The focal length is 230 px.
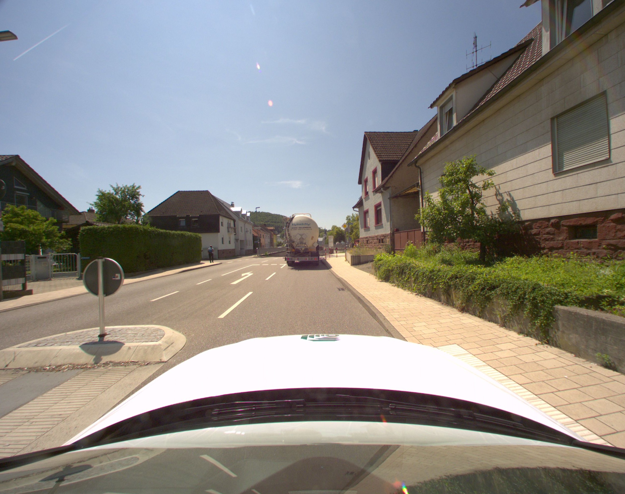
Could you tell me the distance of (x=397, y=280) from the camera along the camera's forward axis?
7827mm

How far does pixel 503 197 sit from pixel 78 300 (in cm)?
1337

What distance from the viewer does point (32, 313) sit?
5.90 m

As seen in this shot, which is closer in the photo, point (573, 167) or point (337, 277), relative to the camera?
point (573, 167)

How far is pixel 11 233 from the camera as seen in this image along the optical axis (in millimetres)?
12885

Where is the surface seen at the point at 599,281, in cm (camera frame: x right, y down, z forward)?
(454, 57, 376)

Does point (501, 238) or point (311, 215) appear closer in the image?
point (501, 238)

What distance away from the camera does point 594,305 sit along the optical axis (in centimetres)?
305

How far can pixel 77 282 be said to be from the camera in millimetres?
11026

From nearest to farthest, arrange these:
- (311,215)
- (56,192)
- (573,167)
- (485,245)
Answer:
(573,167) < (485,245) < (311,215) < (56,192)

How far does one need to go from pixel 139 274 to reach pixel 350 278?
12.2 metres

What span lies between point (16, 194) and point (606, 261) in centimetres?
3332

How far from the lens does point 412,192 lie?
49.6 ft

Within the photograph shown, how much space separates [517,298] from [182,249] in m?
20.1

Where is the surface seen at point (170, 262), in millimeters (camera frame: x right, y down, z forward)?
(-10360, 1144, 16599)

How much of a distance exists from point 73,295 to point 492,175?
558 inches

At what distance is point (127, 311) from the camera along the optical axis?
19.0 feet

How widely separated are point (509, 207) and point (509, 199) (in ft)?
0.75

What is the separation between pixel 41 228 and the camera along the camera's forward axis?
13239mm

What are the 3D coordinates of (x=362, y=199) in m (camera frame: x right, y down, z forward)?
(4.47, -4.39, 22.80)

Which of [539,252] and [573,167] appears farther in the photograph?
[539,252]

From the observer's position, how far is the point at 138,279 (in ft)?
38.2

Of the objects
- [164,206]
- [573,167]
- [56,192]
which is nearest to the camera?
[573,167]
